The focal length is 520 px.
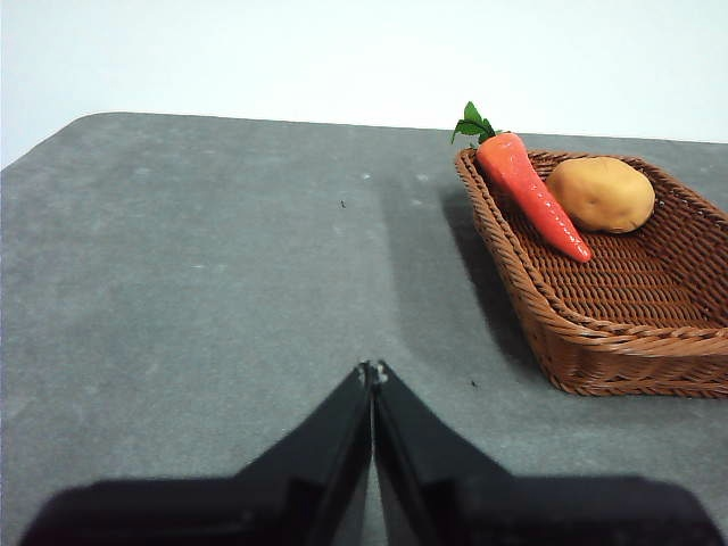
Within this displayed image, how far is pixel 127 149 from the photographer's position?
1.898 ft

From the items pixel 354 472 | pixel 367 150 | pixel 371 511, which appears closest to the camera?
pixel 354 472

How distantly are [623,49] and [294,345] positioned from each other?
0.660 metres

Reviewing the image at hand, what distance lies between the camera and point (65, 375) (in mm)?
283

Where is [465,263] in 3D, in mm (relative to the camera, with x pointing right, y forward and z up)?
(76, 423, 9)

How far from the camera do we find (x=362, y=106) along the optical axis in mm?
723

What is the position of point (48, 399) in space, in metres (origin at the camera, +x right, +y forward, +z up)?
(-0.168, 0.269, -0.065)

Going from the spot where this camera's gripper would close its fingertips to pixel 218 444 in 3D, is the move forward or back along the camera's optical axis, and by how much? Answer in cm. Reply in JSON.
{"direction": "forward", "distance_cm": 12.1}

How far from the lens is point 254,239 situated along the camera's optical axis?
1.400 feet

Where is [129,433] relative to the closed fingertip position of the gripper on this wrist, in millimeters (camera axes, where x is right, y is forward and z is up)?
(-119, 122, -52)

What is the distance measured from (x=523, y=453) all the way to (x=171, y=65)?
0.637 metres

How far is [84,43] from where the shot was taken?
2.116ft

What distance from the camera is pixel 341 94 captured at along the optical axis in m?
0.712

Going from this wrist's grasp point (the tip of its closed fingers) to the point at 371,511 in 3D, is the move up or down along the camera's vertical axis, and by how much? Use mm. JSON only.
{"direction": "down", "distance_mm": 80}

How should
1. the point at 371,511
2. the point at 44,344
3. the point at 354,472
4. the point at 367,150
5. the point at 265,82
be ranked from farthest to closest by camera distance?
the point at 265,82, the point at 367,150, the point at 44,344, the point at 371,511, the point at 354,472

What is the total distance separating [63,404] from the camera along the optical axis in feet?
0.874

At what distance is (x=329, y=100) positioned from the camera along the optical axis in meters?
0.714

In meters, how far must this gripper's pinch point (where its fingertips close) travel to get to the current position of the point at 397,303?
0.236

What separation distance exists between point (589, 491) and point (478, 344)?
286mm

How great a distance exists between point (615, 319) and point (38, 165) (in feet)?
1.785

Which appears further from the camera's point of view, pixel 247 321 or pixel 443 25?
pixel 443 25

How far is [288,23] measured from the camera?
0.656m

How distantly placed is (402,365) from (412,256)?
0.442ft

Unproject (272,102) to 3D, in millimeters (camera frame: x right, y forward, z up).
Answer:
(-137, 708, 234)

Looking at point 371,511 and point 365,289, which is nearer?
point 371,511

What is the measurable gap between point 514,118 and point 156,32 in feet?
1.622

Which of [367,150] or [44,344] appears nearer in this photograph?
[44,344]
